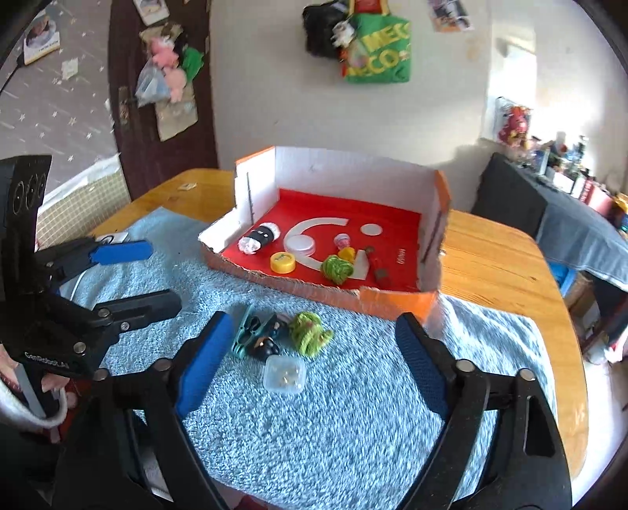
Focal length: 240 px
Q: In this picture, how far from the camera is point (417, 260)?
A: 31.2 centimetres.
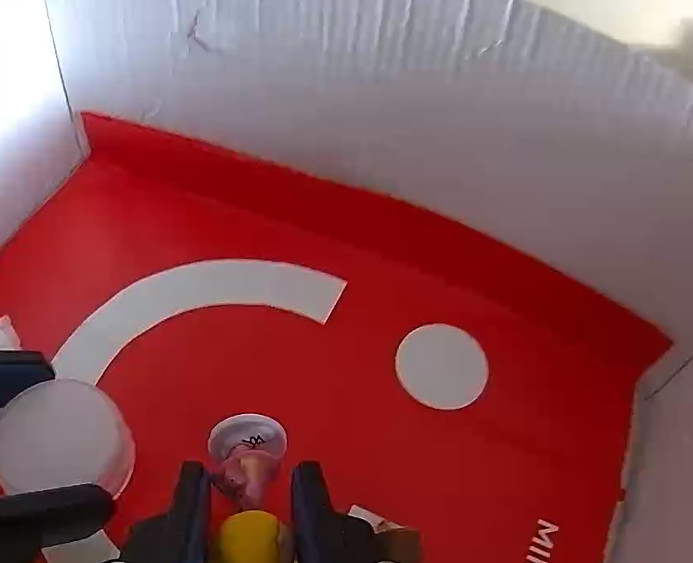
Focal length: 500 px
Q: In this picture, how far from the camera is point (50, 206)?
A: 19.4 centimetres.
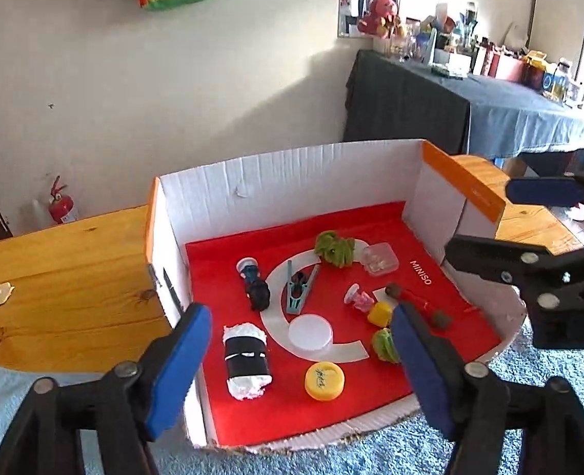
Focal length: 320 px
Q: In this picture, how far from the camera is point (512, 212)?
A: 40.2 centimetres.
